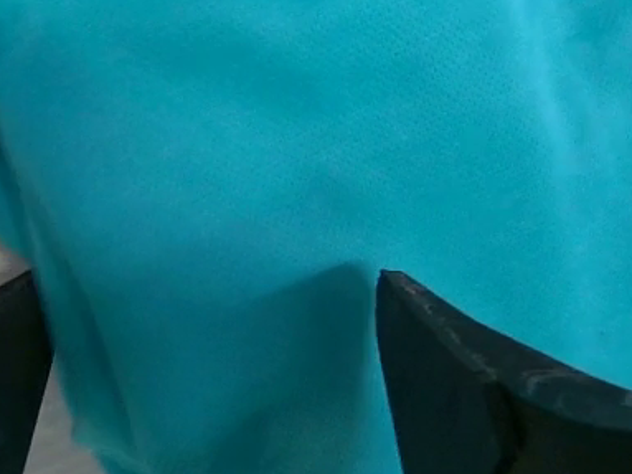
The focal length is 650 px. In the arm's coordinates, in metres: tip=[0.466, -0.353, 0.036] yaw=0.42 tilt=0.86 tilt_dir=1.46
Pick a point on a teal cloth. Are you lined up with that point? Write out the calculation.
Teal cloth: at (243, 65)
Spot straight below the gripper: (213, 284)
Gap right in the picture ≈ 0.003 m
Gap up in the picture ≈ 0.049 m
Picture right, in the arm's axes = (cos(yaw), sin(yaw)) = (cos(0.42), sin(0.42)) = (0.913, 0.408)
Picture up, in the arm's axes = (-sin(yaw), cos(yaw)) = (-0.408, 0.913)
Move = gap right × picture right + gap up × picture up = 0.003 × (0.913, 0.408) + 0.049 × (-0.408, 0.913) = (-0.017, 0.046) m
New position = tip + move = (0.466, -0.353) + (-0.017, 0.046) = (0.449, -0.307) m
Length of the move = √((-0.017)² + 0.046²) = 0.049 m
Lined up (within 0.02 m)? 0.049 ≥ 0.02, so no
